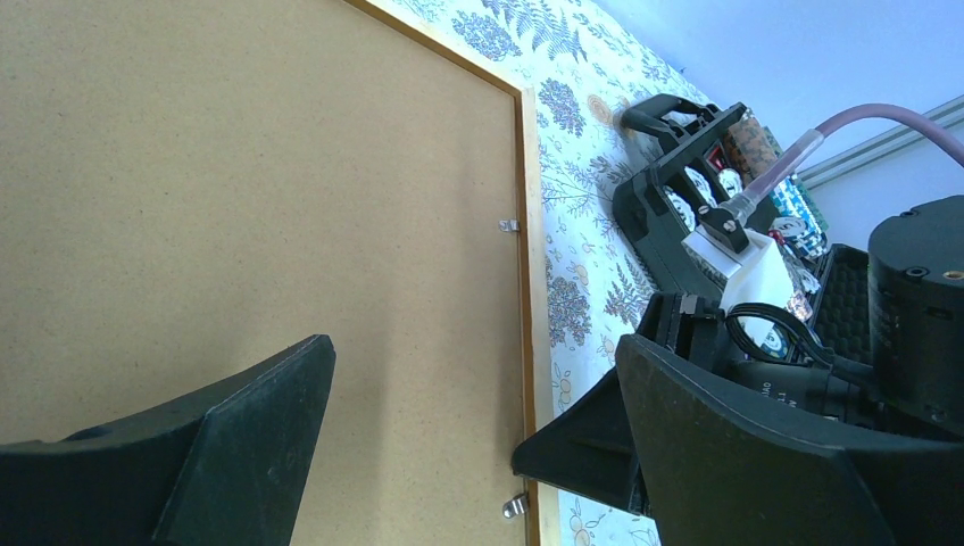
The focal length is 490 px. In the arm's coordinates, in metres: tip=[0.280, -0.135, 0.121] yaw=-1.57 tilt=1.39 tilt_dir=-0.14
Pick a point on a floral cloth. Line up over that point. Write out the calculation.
Floral cloth: pixel (554, 40)
Spot straight below the gripper: (339, 404)
Error right in the picture ≈ 0.165 m
Error up in the picture ≈ 0.378 m
Picture right, in the arm's axes = (cos(yaw), sin(yaw)) = (cos(-1.57), sin(-1.57)) = (0.001, -1.000)
Picture up, in the arm's axes = (-sin(yaw), cos(yaw)) = (1.000, 0.001)
Move = error right × picture right + error up × picture up = 0.165 × (0.001, -1.000) + 0.378 × (1.000, 0.001) = (0.378, -0.165) m
Goal = tip + move = (0.280, -0.135) + (0.378, -0.165) = (0.658, -0.300) m
Distance to move = √(0.378² + (-0.165)²) = 0.412 m
Lined up to begin with (within 0.02 m)? 0.412 ≥ 0.02, so no
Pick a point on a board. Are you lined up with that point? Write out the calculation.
Board: pixel (269, 165)
Spot straight below the gripper: (339, 404)
Error right in the picture ≈ -0.054 m
Error up in the picture ≈ 0.114 m
Picture right, in the arm's axes = (cos(yaw), sin(yaw)) = (cos(-1.57), sin(-1.57)) = (0.001, -1.000)
Picture up, in the arm's axes = (-sin(yaw), cos(yaw)) = (1.000, 0.001)
Move = error right × picture right + error up × picture up = -0.054 × (0.001, -1.000) + 0.114 × (1.000, 0.001) = (0.114, 0.054) m
Goal = tip + move = (0.280, -0.135) + (0.114, 0.054) = (0.394, -0.081) m
Distance to move = √(0.114² + 0.054²) = 0.126 m
Lined up (within 0.02 m)? 0.126 ≥ 0.02, so no
